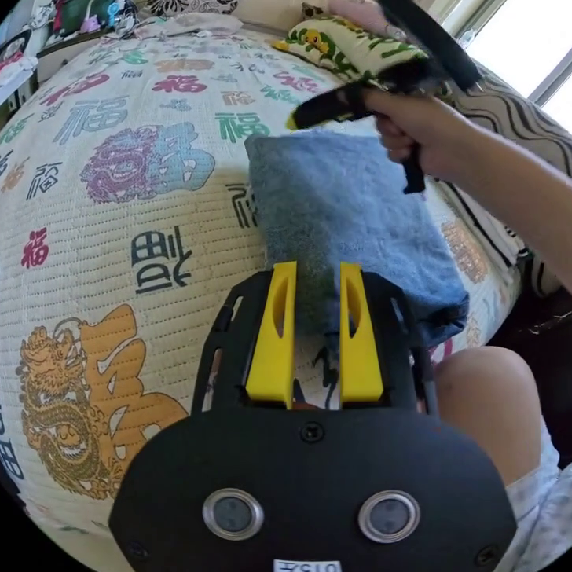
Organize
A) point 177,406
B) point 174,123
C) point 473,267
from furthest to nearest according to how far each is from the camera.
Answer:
1. point 473,267
2. point 174,123
3. point 177,406

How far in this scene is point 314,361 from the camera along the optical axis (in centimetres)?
20.2

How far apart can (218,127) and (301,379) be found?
370 mm

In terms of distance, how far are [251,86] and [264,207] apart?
1.434 ft

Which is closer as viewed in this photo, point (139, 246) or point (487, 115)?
point (139, 246)

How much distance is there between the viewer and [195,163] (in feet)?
0.817

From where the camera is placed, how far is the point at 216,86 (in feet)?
1.154

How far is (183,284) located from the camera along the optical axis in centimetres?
19.5

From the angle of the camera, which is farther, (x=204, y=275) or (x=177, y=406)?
(x=204, y=275)

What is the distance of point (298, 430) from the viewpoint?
51mm

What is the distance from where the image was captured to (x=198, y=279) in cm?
20.0

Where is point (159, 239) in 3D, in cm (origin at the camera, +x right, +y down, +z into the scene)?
(-12.9, -4.3, 20.1)

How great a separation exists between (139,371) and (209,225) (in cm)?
15.5

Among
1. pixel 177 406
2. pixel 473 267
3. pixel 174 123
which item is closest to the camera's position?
pixel 177 406

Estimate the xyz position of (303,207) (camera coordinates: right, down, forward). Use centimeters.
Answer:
(1.6, -7.6, 20.4)

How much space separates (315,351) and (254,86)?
1.904 ft

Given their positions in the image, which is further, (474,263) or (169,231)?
(474,263)

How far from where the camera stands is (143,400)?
147 mm

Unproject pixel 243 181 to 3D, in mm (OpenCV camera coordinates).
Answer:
(-58, -131, 260)

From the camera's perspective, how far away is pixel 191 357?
17.4 centimetres

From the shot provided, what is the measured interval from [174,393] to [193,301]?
0.262ft

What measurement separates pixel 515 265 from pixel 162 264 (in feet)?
2.545

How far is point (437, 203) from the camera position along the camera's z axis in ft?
1.424
